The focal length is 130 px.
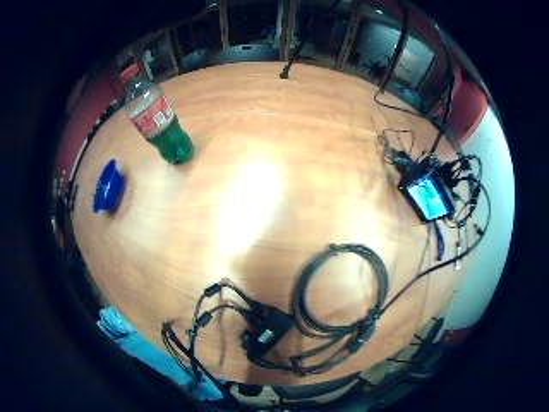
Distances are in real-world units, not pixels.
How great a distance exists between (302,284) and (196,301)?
0.514 ft

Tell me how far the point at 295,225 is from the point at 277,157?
123mm

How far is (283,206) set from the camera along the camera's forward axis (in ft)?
0.621

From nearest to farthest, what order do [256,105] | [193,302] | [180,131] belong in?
[193,302]
[180,131]
[256,105]

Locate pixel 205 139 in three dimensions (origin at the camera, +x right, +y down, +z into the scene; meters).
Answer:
(-0.164, -0.130, 0.248)

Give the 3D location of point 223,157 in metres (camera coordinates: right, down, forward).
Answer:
(-0.103, -0.078, 0.227)

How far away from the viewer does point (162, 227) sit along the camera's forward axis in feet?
0.576

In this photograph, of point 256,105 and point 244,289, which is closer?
point 244,289

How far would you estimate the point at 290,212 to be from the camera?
187 mm

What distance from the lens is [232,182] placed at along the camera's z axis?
0.677ft

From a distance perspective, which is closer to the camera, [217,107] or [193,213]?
[193,213]

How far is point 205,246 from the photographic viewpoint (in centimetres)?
16.8

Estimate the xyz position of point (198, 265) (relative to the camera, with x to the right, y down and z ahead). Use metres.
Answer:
(-0.118, 0.098, 0.156)

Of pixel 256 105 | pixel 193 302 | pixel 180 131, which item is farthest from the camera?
pixel 256 105

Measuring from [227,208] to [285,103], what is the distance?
0.299 meters

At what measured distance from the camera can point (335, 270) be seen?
0.158m

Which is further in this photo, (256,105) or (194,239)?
(256,105)

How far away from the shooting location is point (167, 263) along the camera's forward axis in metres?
0.153

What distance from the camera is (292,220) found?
18.2cm

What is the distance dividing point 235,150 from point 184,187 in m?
0.120

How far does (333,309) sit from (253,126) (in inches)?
14.25

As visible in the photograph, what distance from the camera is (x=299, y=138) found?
0.240 m

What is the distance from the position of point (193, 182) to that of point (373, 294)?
35.3 centimetres
